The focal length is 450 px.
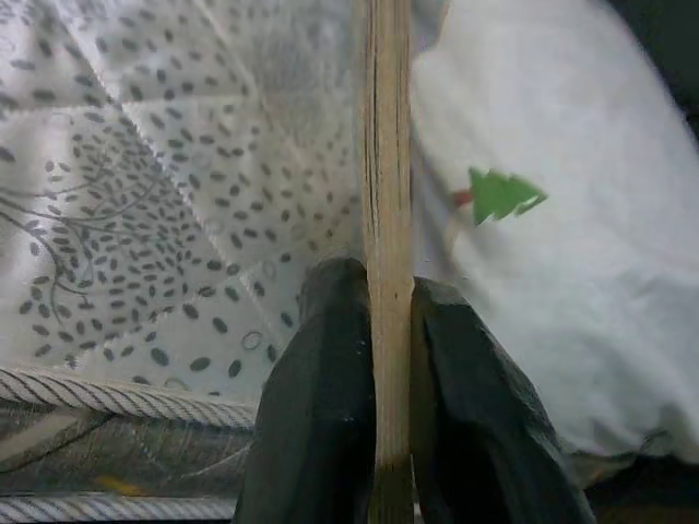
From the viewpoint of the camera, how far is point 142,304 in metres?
0.173

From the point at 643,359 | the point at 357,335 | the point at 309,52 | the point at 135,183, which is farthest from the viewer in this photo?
the point at 309,52

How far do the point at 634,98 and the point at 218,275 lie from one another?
306 millimetres

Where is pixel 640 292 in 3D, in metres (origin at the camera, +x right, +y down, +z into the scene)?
(0.156, 0.017, 0.241)

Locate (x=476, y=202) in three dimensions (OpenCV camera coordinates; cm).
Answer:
(7.8, -3.7, 28.2)

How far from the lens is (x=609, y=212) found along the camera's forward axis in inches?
10.14

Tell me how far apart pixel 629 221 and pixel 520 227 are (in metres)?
0.063

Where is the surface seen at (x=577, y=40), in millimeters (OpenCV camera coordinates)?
(167, -165, 331)

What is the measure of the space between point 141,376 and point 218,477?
62 mm

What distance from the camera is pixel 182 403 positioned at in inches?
6.75

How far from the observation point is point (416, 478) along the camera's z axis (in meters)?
0.076

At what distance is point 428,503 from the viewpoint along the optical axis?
68 millimetres

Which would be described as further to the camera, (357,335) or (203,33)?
(203,33)

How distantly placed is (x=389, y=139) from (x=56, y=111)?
0.528 feet

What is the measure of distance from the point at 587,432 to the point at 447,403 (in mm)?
245

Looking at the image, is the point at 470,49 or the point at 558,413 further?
the point at 470,49

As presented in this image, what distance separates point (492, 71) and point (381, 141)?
0.890 ft

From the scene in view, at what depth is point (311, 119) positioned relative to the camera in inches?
11.88

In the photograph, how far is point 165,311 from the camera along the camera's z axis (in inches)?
6.99

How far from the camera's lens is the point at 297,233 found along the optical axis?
247mm

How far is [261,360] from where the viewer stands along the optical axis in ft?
0.653

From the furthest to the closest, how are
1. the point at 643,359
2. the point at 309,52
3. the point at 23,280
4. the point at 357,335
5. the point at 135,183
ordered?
1. the point at 309,52
2. the point at 643,359
3. the point at 135,183
4. the point at 23,280
5. the point at 357,335

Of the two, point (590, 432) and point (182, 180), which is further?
point (590, 432)
